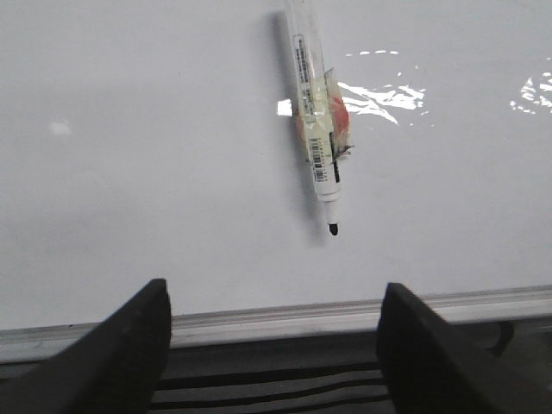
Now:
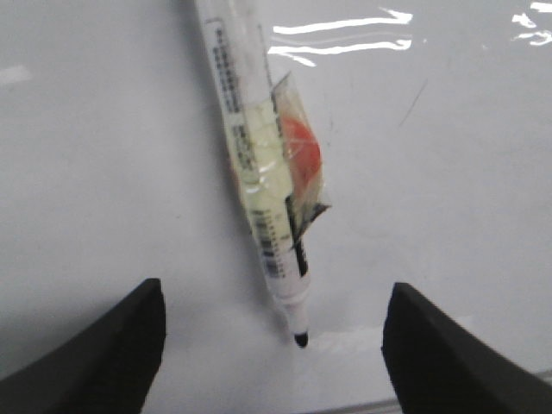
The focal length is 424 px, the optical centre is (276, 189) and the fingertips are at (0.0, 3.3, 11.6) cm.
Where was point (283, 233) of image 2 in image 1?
[327, 153]
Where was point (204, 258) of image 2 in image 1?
[275, 181]
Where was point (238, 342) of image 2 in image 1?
[293, 238]
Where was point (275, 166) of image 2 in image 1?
[324, 113]
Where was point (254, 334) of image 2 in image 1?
[303, 234]
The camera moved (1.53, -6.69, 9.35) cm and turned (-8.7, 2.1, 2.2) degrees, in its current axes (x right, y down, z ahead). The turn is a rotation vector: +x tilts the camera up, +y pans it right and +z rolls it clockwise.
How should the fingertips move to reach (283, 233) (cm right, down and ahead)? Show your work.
In image 1: (327, 153)
Lens distortion: small
With the camera's turn undone = (327, 153) rotated by (8.7, -2.1, -2.2) degrees = (310, 85)
Parallax in y = 85 - 233 = -148 px
Pixels from centre = 85 - 189 = -104 px
Depth = (focal length × move down - pixels from centre × move ahead) / parallax = (424 × (-6.69) - (-104) × 9.35) / (-148) = (-2836.56 - (-972.4)) / (-148) = -1864.16 / (-148) = 12.6 cm
Right of the camera = (x - centre x) × depth / focal length = (283 - 276) × 12.6 / 424 = 0.2 cm
Down from the camera = (y - centre y) × depth / focal length = (233 - 189) × 12.6 / 424 = 1.3 cm
Offset = (right, down, depth) - fingertips = (0.2, 1.3, 12.6) - (0.0, 3.3, 11.6) = (0.2, -2.0, 1.0) cm
Is that point where the fingertips would close? no
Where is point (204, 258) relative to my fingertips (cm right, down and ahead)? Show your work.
In image 1: (275, 181)
Lens distortion: small
With the camera's turn undone = (275, 181) rotated by (8.7, -2.1, -2.2) degrees = (258, 116)
Parallax in y = 116 - 258 = -142 px
Pixels from centre = 116 - 189 = -73 px
Depth = (focal length × move down - pixels from centre × move ahead) / parallax = (424 × (-6.69) - (-73) × 9.35) / (-142) = (-2836.56 - (-682.55)) / (-142) = -2154.01 / (-142) = 15.2 cm
Right of the camera = (x - centre x) × depth / focal length = (204 - 276) × 15.2 / 424 = -2.6 cm
Down from the camera = (y - centre y) × depth / focal length = (258 - 189) × 15.2 / 424 = 2.5 cm
Offset = (right, down, depth) - fingertips = (-2.6, 2.5, 15.2) - (0.0, 3.3, 11.6) = (-2.6, -0.8, 3.6) cm
Is that point where the fingertips would close? no
